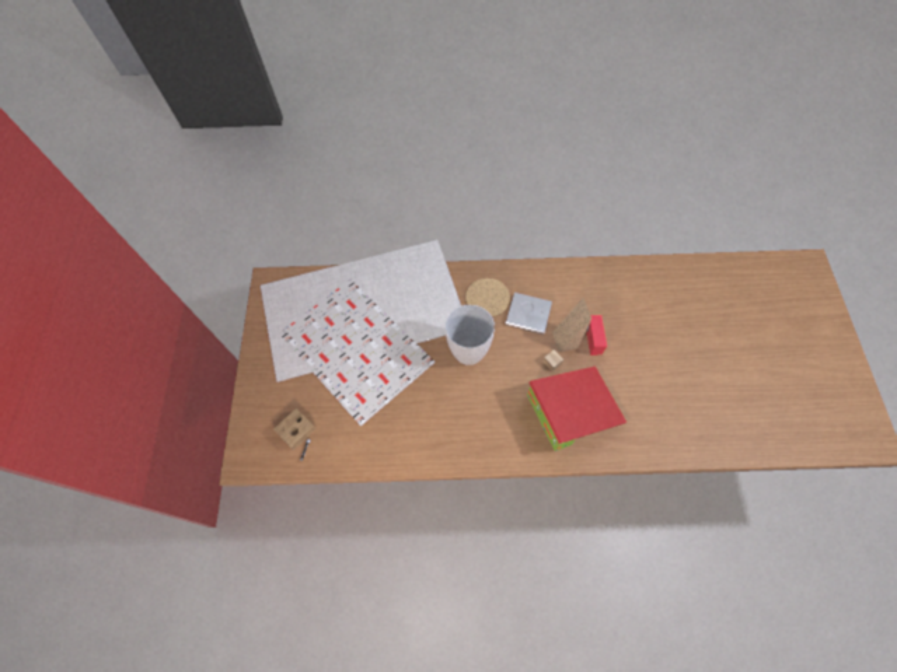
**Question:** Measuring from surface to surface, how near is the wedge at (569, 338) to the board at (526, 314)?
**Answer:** 18 mm

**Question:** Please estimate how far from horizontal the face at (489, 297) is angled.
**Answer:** 0°

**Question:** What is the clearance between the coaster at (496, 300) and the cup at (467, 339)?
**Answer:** 61 mm

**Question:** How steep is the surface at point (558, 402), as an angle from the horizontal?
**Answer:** 24°

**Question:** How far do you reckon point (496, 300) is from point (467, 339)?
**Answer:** 122 mm

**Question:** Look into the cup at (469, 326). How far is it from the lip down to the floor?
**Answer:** 126 mm

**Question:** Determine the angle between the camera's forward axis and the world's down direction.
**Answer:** 26°

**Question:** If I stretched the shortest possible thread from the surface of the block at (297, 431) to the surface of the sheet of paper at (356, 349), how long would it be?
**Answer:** 72 mm

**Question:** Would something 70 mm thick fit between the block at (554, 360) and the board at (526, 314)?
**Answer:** no

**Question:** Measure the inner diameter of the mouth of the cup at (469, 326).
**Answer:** 95 mm

